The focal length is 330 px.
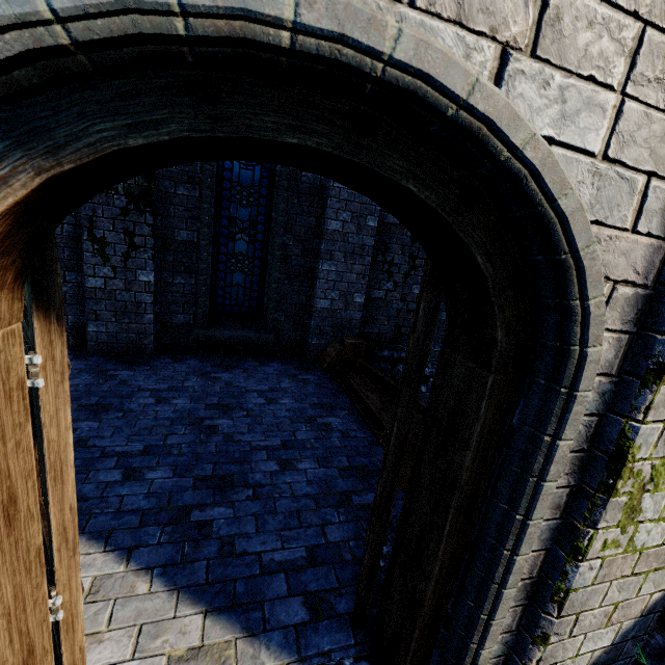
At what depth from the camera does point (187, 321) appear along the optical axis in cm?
622

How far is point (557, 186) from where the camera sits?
2.99ft

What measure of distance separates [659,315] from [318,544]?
2748 mm

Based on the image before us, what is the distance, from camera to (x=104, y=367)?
5.30 m

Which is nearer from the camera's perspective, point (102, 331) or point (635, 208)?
point (635, 208)

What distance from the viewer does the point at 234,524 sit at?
286 centimetres

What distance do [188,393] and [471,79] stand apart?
5027 millimetres

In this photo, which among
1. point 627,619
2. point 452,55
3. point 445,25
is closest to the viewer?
point 452,55

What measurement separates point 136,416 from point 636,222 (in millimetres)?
4841

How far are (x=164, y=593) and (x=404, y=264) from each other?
6.43 metres

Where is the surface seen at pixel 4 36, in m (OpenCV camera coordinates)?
(-0.55, -0.49, 0.56)

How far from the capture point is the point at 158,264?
5809mm

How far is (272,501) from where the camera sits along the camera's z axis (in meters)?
3.16

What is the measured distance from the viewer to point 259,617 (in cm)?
219

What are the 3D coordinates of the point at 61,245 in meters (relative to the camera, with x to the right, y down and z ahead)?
(-4.35, -1.40, 5.35)

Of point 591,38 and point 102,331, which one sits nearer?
point 591,38

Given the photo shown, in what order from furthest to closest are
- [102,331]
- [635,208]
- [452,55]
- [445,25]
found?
1. [102,331]
2. [635,208]
3. [445,25]
4. [452,55]

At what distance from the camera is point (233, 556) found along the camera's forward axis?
258cm

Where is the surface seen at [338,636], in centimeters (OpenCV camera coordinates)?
(4, 197, 216)

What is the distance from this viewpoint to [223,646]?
2.01 m

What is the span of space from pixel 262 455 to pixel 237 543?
115 cm

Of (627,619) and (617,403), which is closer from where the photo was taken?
(617,403)

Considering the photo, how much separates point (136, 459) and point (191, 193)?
4.29m
